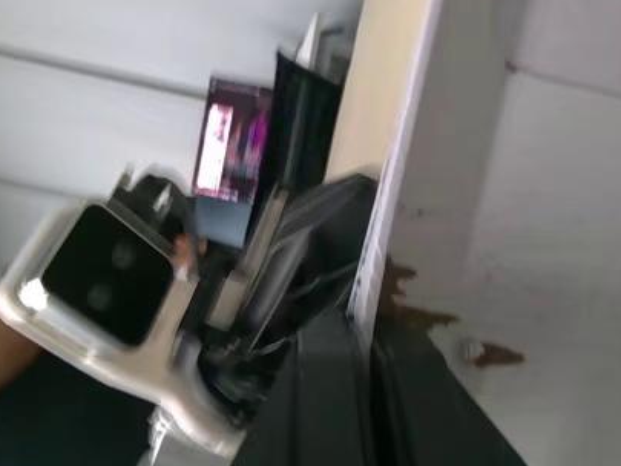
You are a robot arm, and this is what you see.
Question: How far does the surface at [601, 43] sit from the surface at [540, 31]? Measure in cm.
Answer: 1.3 centimeters.

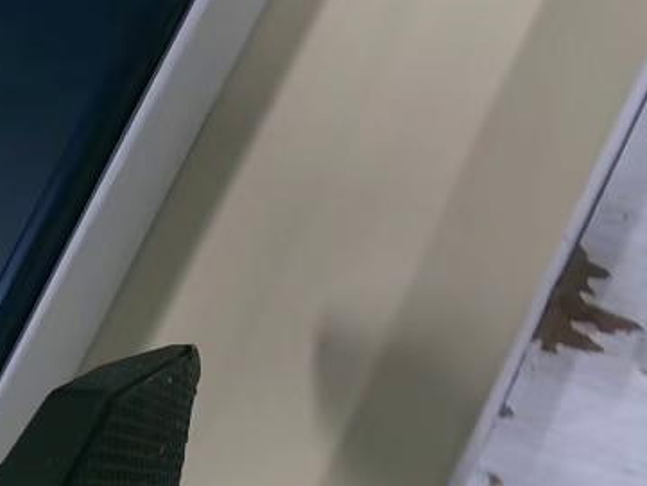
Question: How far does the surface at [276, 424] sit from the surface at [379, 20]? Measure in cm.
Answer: 7.7 centimeters.

